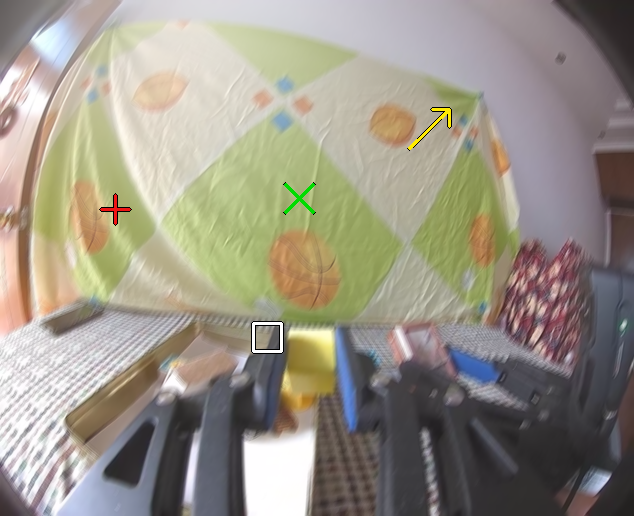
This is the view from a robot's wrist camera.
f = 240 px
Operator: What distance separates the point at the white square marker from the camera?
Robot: The depth is 13.8 inches.
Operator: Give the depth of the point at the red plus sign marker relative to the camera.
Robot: The depth is 14.9 inches.
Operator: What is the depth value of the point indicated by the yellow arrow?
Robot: 20.6 inches from the camera.
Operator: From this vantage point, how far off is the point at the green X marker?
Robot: Roughly 18.3 inches.
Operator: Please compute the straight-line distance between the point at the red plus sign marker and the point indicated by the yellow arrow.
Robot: I get 36.5 inches.
